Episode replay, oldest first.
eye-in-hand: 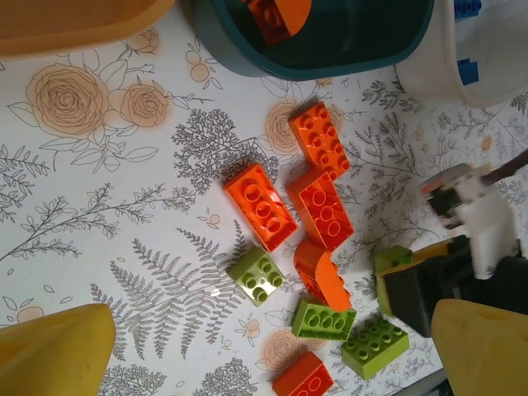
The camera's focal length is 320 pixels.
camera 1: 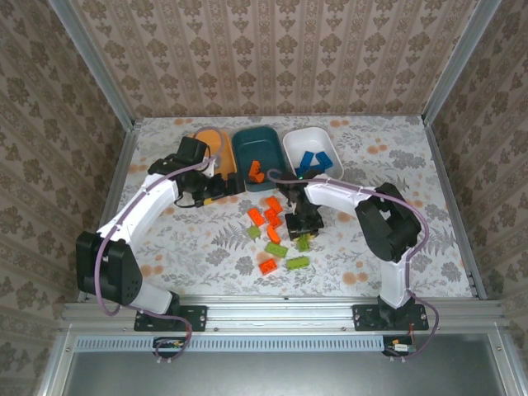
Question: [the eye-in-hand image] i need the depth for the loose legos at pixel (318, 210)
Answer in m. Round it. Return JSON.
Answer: {"estimate_m": 0.26}

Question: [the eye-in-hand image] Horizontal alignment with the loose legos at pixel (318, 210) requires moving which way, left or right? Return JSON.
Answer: {"estimate": "right"}

